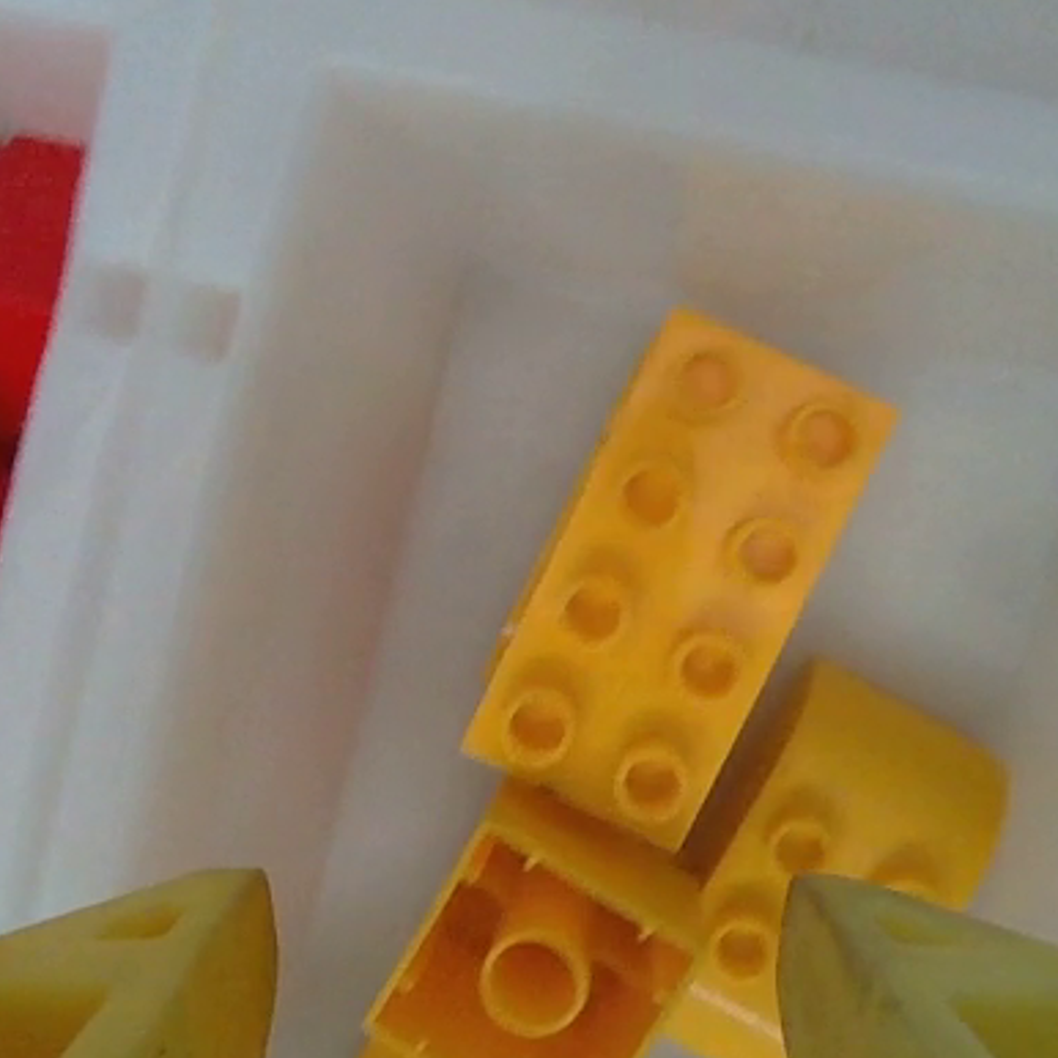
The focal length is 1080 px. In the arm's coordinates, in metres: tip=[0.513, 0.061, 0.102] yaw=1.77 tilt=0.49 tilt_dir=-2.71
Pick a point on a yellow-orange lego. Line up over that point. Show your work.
Yellow-orange lego: at (642, 637)
Spot straight below the gripper: (565, 809)
Gap right in the image ~ 0.009 m
Gap up in the image ~ 0.022 m
Image right, in the arm's axes = (cos(yaw), sin(yaw)) = (cos(1.77), sin(1.77)) = (-0.198, 0.980)
Image up, in the arm's axes = (-sin(yaw), cos(yaw)) = (-0.980, -0.198)
Move = gap right * image right + gap up * image up = 0.009 * (-0.198, 0.980) + 0.022 * (-0.980, -0.198) = (-0.023, 0.004) m
Goal = tip + move = (0.513, 0.061) + (-0.023, 0.004) = (0.490, 0.065) m
Distance to move = sqrt((-0.023)**2 + 0.004**2) = 0.023 m
Lined up already (within 0.02 m)? 0.023 >= 0.02, so no
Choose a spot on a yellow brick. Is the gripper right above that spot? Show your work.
Yellow brick: at (875, 793)
Spot straight below the gripper: (565, 809)
Gap right in the image ~ 0.042 m
Gap up in the image ~ 0.000 m
Image right, in the arm's axes = (cos(yaw), sin(yaw)) = (cos(1.77), sin(1.77)) = (-0.198, 0.980)
Image up, in the arm's axes = (-sin(yaw), cos(yaw)) = (-0.980, -0.198)
Move = gap right * image right + gap up * image up = 0.042 * (-0.198, 0.980) + 0.000 * (-0.980, -0.198) = (-0.008, 0.041) m
Goal = tip + move = (0.513, 0.061) + (-0.008, 0.041) = (0.505, 0.102) m
Distance to move = sqrt((-0.008)**2 + 0.041**2) = 0.042 m
Lined up (within 0.02 m)? 0.042 >= 0.02, so no
